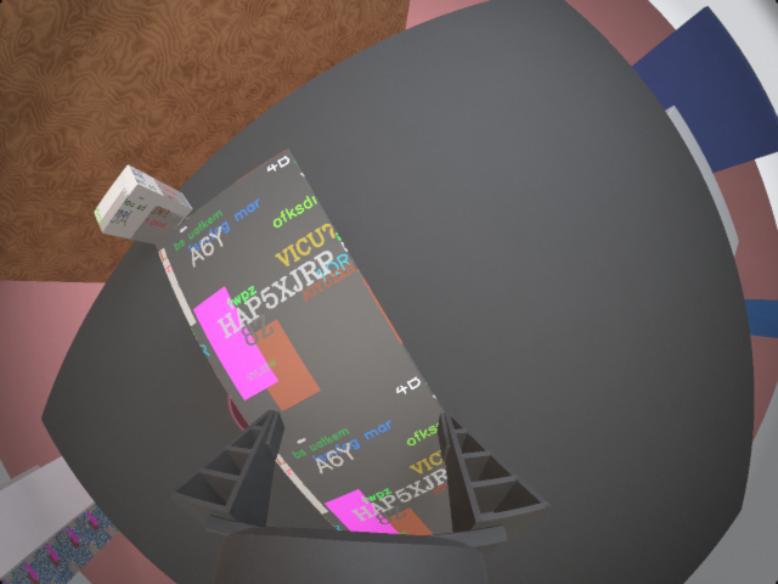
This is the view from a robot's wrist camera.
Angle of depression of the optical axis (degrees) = 87 degrees
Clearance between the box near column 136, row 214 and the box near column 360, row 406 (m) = 0.073 metres
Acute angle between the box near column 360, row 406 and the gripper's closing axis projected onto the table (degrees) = 60 degrees
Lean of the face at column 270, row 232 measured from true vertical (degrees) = 90 degrees
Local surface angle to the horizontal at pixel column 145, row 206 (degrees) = 90 degrees
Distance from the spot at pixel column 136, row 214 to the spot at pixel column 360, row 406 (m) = 0.214 metres
